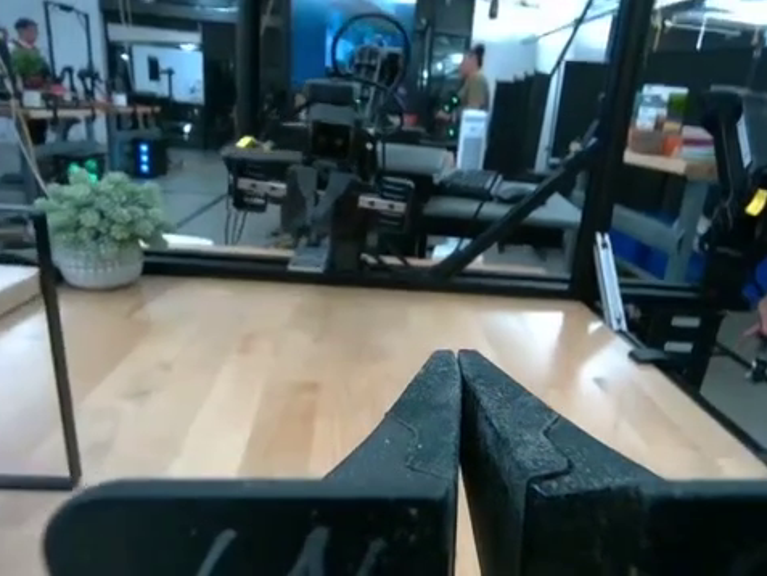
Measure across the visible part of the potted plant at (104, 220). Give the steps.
Actual size ≈ 13.7 cm
Edge pixels: (90, 175), (125, 284)
Size in pixels = √((125 − 90)² + (284 − 175)²) = 114 px
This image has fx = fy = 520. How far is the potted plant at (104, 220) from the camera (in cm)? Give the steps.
Depth = focal length × actual size ÷ size in pixels = 520 × 13.7 ÷ 114 = 62.5 cm
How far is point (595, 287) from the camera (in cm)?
78.8
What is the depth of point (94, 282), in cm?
63.7
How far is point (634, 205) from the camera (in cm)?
281.1
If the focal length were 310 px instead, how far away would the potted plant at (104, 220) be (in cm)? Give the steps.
Depth = focal length × actual size ÷ size in pixels = 310 × 13.7 ÷ 114 = 37.3 cm
